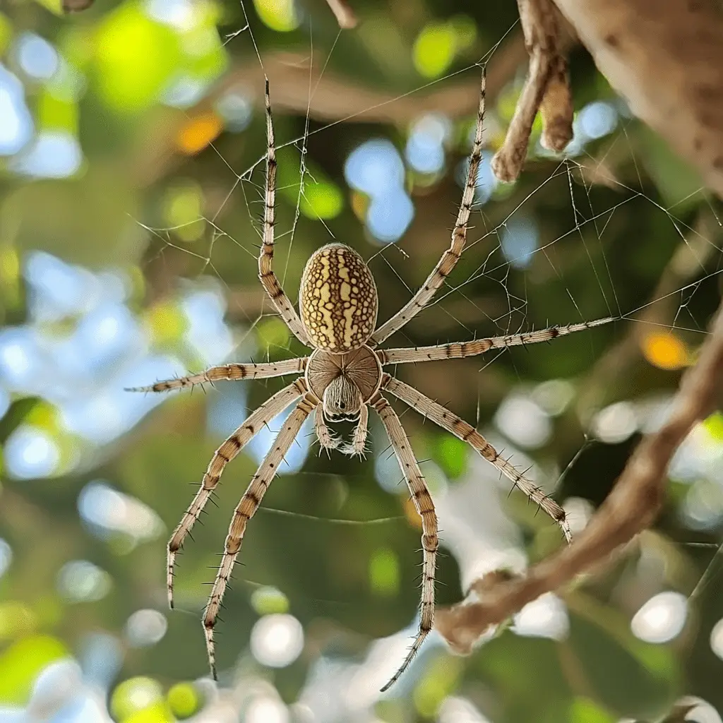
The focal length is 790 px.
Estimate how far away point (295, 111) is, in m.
0.078
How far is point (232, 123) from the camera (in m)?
0.082
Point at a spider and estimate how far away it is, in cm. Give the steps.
Pixel: (345, 385)
Opposite edges: (215, 676), (484, 82)
Size in the image = √((484 − 215)² + (676 − 82)²) = 652 px
Actual size ≈ 6.4 cm
Depth = focal length × actual size / size in the image = 790 × 6.4 / 652 = 7.8 cm
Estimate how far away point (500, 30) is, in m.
0.073
